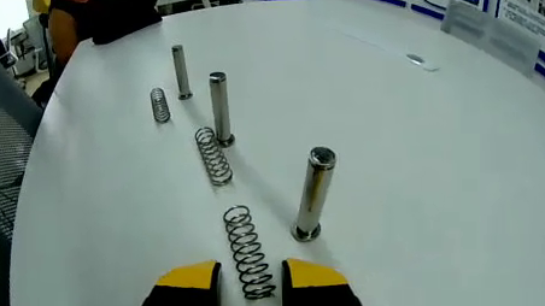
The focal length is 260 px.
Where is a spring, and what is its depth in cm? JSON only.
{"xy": [248, 248], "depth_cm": 12.9}
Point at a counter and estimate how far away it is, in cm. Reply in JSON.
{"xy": [441, 206], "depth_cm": 13.9}
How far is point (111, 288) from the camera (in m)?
0.105
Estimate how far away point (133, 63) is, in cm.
37.8
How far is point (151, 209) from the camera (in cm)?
15.0
